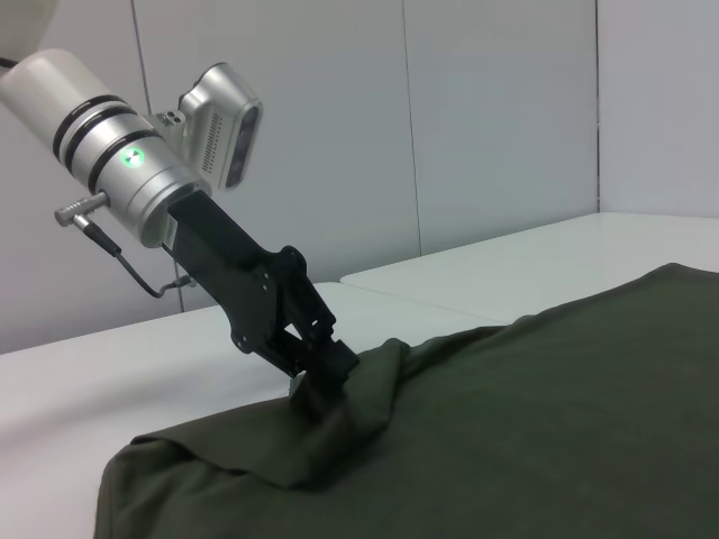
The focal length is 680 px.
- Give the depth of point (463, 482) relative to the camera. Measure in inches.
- It's about 15.0 in away.
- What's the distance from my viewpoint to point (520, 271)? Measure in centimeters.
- Approximately 88.8 cm.
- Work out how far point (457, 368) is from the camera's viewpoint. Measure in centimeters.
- I'd say 54.9 cm.
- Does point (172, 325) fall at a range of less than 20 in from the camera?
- No.
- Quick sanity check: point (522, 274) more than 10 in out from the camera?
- Yes.
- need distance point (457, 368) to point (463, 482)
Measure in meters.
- 0.173 m
